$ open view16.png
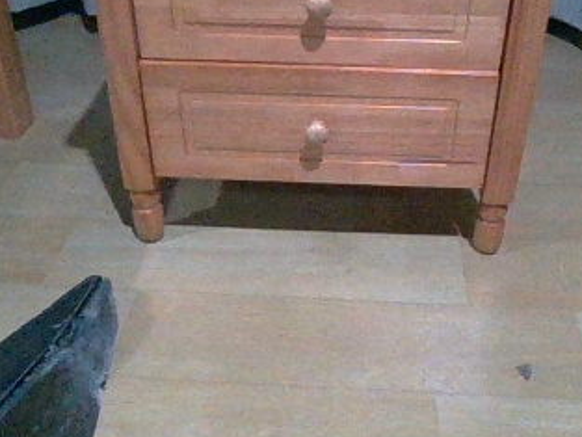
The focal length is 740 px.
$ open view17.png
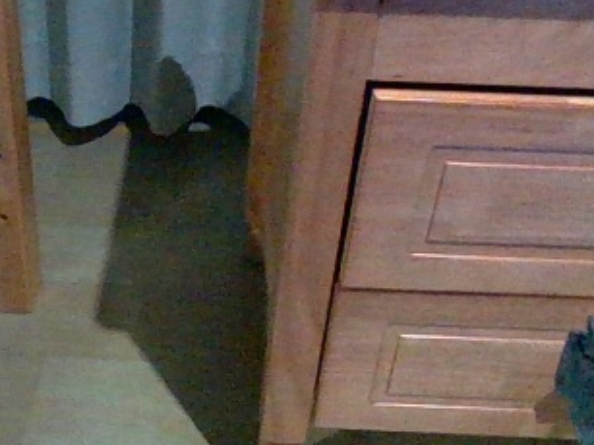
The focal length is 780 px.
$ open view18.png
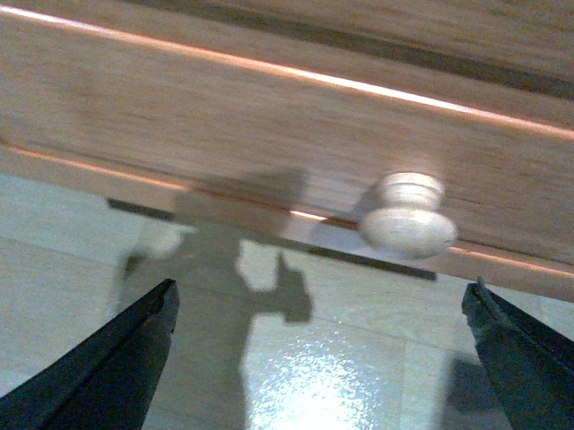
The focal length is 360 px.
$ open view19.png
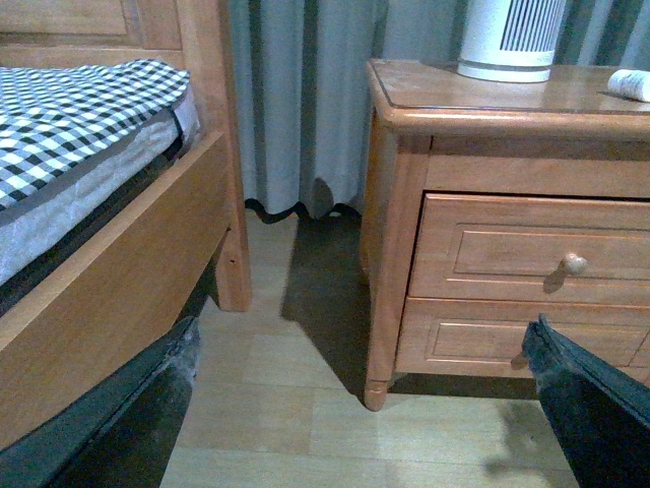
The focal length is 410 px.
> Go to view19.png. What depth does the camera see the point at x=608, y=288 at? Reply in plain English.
The photo places the point at x=608, y=288 at a depth of 0.486 m.
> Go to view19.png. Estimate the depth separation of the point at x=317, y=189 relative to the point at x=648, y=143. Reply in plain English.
Along the viewing axis, the point at x=317, y=189 lies beyond the point at x=648, y=143 by 0.731 m.
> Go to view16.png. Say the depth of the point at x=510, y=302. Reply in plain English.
The point at x=510, y=302 sits 0.824 m from the camera.
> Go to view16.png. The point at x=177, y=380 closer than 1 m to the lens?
yes
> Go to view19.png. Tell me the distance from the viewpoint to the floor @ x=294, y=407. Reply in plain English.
From where the picture was taken, the floor @ x=294, y=407 is about 0.663 m away.
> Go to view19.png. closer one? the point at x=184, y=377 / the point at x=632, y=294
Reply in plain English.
Checking the point at x=184, y=377 against the point at x=632, y=294, the one with less depth is the point at x=184, y=377.
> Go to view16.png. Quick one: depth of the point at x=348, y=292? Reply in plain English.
The point at x=348, y=292 appears at a camera distance of 0.844 m.
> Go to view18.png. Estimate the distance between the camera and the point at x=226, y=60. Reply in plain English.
Looking through the camera, the point at x=226, y=60 is about 0.089 m away.
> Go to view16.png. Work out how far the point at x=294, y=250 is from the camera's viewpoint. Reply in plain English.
The point at x=294, y=250 sits 0.910 m from the camera.
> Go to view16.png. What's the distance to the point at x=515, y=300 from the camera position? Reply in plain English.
The depth of the point at x=515, y=300 is 0.827 m.
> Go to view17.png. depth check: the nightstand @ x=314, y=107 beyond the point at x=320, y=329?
no
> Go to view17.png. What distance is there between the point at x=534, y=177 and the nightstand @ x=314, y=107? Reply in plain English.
Taking depth into account, the point at x=534, y=177 and the nightstand @ x=314, y=107 are 0.143 m apart.
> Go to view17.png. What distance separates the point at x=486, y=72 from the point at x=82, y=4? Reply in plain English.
The real-world distance between the point at x=486, y=72 and the point at x=82, y=4 is approximately 0.720 m.
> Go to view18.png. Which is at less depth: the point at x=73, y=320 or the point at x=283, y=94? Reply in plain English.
The nearer to the camera, of the point at x=73, y=320 and the point at x=283, y=94, is the point at x=283, y=94.
